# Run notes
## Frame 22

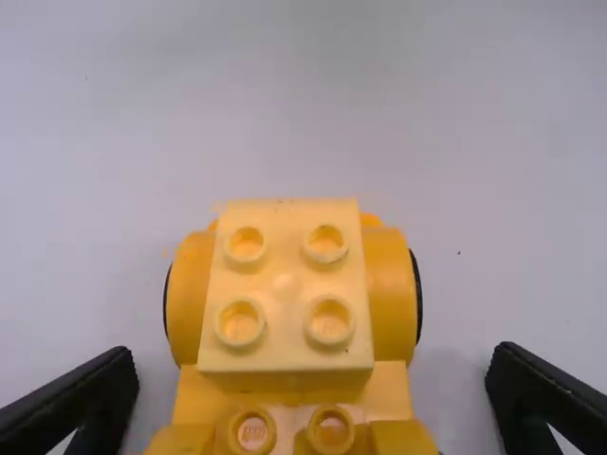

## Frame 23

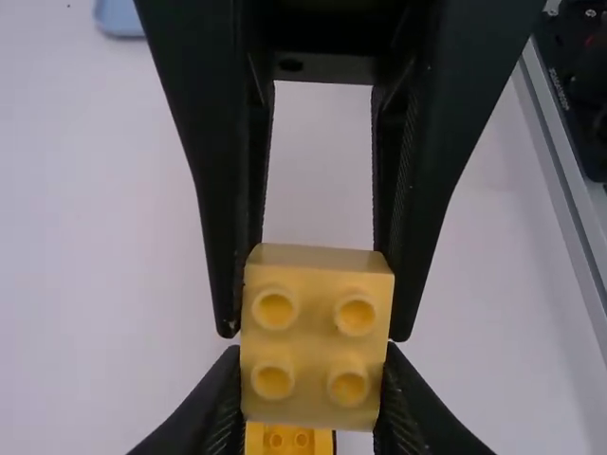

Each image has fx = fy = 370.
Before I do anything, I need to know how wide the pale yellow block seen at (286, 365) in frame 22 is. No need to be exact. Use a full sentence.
From the image, the width of the pale yellow block seen at (286, 365) in frame 22 is estimated at 3 centimetres.
